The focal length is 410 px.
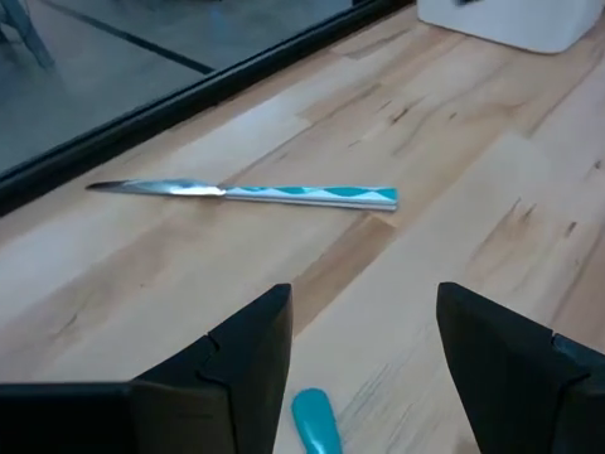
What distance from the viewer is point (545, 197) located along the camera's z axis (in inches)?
10.77

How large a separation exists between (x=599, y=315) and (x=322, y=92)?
0.962 ft

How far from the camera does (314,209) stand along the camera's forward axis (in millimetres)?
286

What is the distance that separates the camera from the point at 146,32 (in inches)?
108.60

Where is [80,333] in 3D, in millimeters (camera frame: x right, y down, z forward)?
(-124, 59, 234)

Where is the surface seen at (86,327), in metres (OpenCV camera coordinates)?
(-0.121, 0.057, 0.236)

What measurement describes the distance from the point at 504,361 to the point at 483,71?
15.83 inches

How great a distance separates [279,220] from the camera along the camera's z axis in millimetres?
282

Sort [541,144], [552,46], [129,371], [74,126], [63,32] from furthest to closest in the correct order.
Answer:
1. [63,32]
2. [74,126]
3. [552,46]
4. [541,144]
5. [129,371]

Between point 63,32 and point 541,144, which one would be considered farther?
point 63,32

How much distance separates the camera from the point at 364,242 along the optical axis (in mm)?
261

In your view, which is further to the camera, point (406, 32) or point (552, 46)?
point (406, 32)

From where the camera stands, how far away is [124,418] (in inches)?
1.43

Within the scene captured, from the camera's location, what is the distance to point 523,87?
37.3 cm

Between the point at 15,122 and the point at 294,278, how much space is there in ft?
7.837

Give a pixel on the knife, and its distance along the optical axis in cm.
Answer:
(247, 193), 29.8 cm

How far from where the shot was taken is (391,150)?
0.323 m

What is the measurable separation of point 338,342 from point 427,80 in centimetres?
29.3
